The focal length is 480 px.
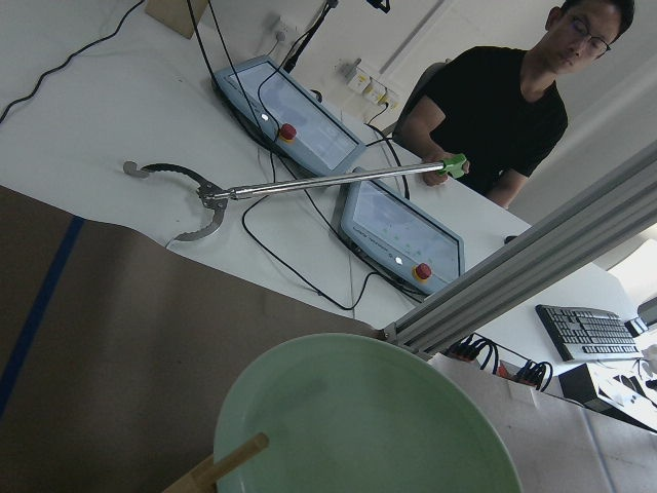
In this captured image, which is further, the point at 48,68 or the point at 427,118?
the point at 427,118

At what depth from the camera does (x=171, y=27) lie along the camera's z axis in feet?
2.98

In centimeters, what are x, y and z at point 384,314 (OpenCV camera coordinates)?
(9.4, 11.0, 80.6)

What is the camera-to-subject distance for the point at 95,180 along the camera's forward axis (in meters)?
0.61

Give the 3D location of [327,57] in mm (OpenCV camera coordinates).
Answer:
(-5, -934, 2320)

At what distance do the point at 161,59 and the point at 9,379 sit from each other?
2.183 ft

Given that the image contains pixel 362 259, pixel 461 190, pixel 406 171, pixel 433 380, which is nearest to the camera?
pixel 433 380

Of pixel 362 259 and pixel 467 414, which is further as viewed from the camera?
pixel 362 259

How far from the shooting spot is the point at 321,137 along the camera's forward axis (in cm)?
95.4

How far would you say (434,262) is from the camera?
0.94 metres

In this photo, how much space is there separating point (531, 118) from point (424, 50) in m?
1.00

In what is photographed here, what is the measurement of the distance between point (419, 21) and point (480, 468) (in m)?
2.29

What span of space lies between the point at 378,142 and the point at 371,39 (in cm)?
132.4

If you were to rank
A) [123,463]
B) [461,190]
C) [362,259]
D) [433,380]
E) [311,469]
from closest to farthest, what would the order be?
[311,469]
[433,380]
[123,463]
[362,259]
[461,190]

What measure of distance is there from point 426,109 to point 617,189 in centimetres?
110.8

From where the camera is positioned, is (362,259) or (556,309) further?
(556,309)

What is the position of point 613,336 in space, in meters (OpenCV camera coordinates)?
(0.763, 0.234, 1.278)

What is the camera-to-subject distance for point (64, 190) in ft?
1.89

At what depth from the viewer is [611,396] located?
894 mm

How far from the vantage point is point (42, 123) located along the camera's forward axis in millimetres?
614

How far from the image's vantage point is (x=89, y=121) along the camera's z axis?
662mm

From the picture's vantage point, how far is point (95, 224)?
1.470 feet

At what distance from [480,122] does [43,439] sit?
1443mm
